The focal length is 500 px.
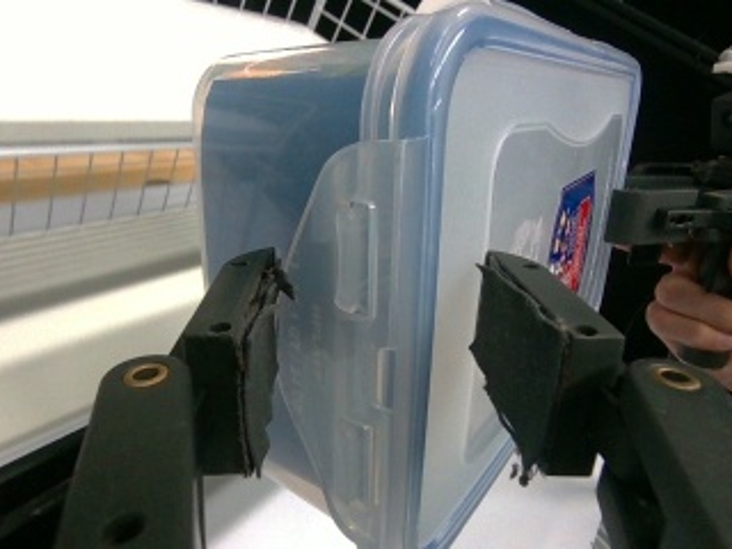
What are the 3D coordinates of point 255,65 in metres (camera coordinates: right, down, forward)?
(-0.028, -0.053, 0.124)

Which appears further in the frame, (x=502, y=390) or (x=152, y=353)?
(x=152, y=353)

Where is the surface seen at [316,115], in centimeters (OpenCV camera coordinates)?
(-1.1, -3.4, 10.6)

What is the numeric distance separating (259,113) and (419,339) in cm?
6.8

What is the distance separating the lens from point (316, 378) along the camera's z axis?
4.70 inches

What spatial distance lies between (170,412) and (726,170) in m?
0.299

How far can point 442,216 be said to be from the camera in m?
0.101

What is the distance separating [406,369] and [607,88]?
0.176m

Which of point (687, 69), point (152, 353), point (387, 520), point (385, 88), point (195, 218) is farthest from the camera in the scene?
point (687, 69)

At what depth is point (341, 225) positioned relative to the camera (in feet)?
0.327

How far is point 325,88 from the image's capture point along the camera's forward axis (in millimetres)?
103

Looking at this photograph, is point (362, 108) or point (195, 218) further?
point (195, 218)

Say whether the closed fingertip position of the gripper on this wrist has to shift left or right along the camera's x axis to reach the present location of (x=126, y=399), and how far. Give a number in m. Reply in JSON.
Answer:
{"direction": "left", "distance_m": 0.034}

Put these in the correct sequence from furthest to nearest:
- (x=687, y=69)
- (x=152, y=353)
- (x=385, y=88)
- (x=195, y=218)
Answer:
(x=687, y=69), (x=195, y=218), (x=152, y=353), (x=385, y=88)

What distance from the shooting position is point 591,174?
8.71 inches

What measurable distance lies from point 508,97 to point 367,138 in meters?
0.053

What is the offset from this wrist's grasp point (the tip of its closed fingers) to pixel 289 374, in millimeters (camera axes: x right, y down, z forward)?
(-23, 20, 17)

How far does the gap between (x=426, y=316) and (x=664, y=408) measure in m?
0.044

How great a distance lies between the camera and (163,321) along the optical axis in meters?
0.348

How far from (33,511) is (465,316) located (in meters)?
0.094

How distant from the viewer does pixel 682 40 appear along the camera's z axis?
3.347ft

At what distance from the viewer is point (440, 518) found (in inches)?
6.14

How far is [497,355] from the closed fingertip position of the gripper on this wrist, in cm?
2.9

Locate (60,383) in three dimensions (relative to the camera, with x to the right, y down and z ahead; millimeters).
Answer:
(-180, 64, 278)

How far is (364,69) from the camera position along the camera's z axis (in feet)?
0.316

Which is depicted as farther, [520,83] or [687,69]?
[687,69]

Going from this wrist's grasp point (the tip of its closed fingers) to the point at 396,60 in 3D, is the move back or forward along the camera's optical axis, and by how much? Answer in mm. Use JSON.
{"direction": "back", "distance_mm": 24}
